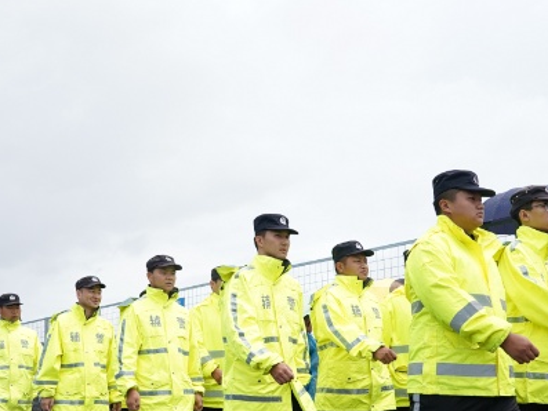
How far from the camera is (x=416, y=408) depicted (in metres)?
4.48

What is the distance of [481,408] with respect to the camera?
4287 mm

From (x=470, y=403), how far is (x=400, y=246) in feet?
20.0

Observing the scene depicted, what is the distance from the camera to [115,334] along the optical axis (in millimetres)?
8456

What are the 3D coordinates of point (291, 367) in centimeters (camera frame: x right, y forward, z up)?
(12, 549, -106)

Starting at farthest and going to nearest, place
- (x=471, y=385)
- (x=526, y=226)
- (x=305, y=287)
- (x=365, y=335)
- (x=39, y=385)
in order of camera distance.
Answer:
(x=305, y=287) > (x=39, y=385) > (x=365, y=335) > (x=526, y=226) > (x=471, y=385)

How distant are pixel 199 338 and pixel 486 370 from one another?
13.8 feet

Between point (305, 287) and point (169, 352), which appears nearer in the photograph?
point (169, 352)

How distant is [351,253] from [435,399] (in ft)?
8.61

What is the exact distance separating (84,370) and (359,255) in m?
2.88

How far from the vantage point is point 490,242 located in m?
4.79

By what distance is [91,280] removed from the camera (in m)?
8.30

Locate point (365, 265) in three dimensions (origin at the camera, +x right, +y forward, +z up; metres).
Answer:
(0.75, 6.99, -0.50)

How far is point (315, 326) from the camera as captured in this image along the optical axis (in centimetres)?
677

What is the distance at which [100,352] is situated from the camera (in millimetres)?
8078

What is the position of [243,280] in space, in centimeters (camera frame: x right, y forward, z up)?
(-20, 551, -49)

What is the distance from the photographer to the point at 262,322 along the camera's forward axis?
5.44m

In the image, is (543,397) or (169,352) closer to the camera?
(543,397)

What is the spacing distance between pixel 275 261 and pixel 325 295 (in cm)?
111

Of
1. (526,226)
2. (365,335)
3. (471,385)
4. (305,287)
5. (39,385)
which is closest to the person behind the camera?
(471,385)

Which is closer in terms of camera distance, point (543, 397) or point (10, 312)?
point (543, 397)

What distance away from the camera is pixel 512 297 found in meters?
5.01

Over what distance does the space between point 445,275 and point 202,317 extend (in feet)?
14.1
